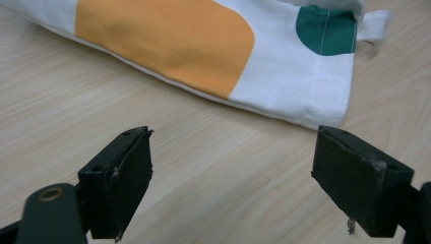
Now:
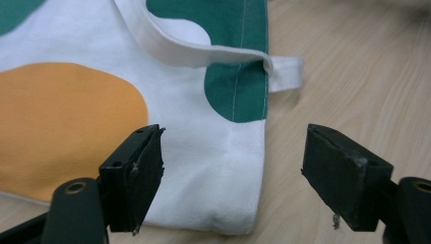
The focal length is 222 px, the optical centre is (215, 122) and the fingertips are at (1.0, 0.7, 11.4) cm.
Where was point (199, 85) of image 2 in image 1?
[292, 24]
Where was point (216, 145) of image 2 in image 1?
[306, 67]
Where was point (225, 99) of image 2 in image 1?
[314, 37]
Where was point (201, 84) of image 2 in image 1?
[294, 23]
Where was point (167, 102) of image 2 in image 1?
[266, 31]
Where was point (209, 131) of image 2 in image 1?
[301, 59]
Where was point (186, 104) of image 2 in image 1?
[281, 35]
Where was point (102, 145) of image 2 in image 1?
[221, 46]
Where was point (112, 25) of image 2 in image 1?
out of view
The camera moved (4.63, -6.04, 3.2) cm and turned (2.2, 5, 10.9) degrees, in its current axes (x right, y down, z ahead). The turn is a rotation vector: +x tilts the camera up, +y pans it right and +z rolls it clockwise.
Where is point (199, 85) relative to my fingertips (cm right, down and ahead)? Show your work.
Same point in image 1: (292, 24)
Lens distortion: small
Without the rotation = (292, 24) rotated by (-2.2, -5, -10.9) degrees = (252, 26)
Disparity in y = 26 − 85 = -59 px
Pixels from centre = 26 − 122 = -96 px
Depth = (focal length × move down − pixels from centre × move ahead) ÷ disparity = (222 × (-6.04) − (-96) × 3.2) ÷ (-59) = (-1340.88 − (-307.2)) ÷ (-59) = -1033.68 ÷ (-59) = 17.5 cm
Right of the camera = (x − centre x) × depth ÷ focal length = (199 − 215) × 17.5 ÷ 222 = -1.3 cm
Down from the camera = (y − centre y) × depth ÷ focal length = (85 − 122) × 17.5 ÷ 222 = -2.9 cm
From the fingertips = (right, down, depth) − fingertips = (-1.3, -2.9, 17.5) − (1.0, 0.7, 11.4) = (-2.3, -3.6, 6.1) cm
Between the fingers? no
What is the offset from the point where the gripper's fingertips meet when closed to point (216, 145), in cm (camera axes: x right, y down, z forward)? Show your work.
Same point in image 1: (306, 67)
Lens distortion: small
Without the rotation = (306, 67) rotated by (-2.2, -5, -10.9) degrees = (273, 64)
Disparity in y = 64 − 145 = -81 px
Pixels from centre = 64 − 122 = -58 px
Depth = (focal length × move down − pixels from centre × move ahead) ÷ disparity = (222 × (-6.04) − (-58) × 3.2) ÷ (-81) = (-1340.88 − (-185.6)) ÷ (-81) = -1155.28 ÷ (-81) = 14.3 cm
Right of the camera = (x − centre x) × depth ÷ focal length = (216 − 215) × 14.3 ÷ 222 = 0.1 cm
Down from the camera = (y − centre y) × depth ÷ focal length = (145 − 122) × 14.3 ÷ 222 = 1.5 cm
From the fingertips = (right, down, depth) − fingertips = (0.1, 1.5, 14.3) − (1.0, 0.7, 11.4) = (-0.9, 0.8, 2.9) cm
Between the fingers? no
